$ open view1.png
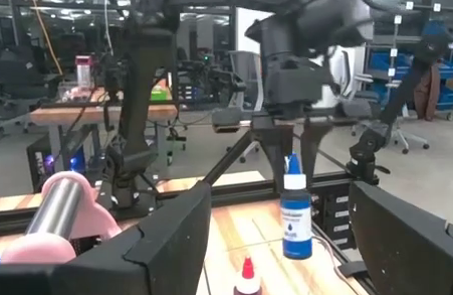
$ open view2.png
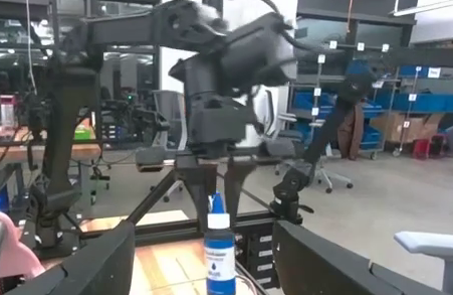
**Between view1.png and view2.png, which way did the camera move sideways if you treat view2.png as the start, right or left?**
left

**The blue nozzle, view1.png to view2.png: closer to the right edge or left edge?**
left edge

